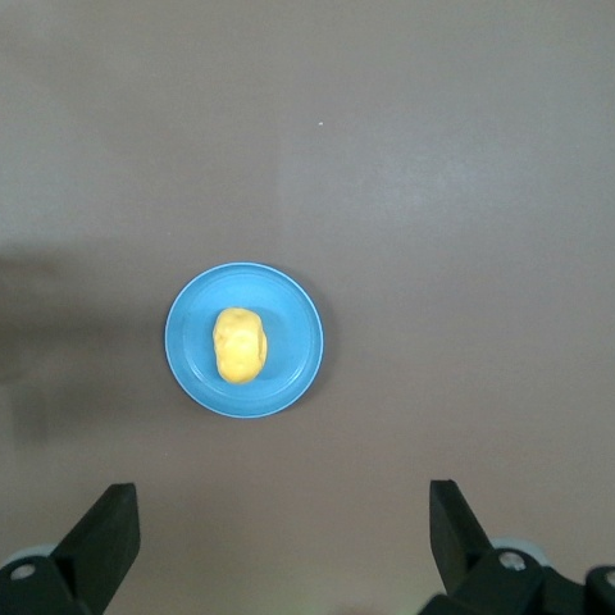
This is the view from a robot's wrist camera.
### After going 86 centimeters forward, am I still short of the yellow potato?
A) No B) Yes
A

### what sideways move puts the gripper in line with the yellow potato?
A) left by 7 centimeters B) right by 7 centimeters
A

